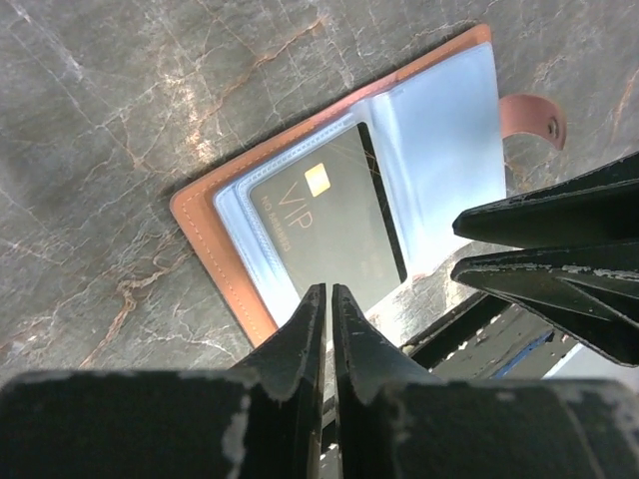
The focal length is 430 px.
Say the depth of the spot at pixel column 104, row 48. 0.120 meters
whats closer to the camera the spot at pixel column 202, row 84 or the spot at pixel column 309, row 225 The spot at pixel column 202, row 84
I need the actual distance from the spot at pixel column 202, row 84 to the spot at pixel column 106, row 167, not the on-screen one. 0.039 meters
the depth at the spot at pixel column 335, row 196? 0.170 meters
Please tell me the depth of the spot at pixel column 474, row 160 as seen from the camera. 0.204 meters
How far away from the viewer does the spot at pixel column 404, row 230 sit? 0.204 meters
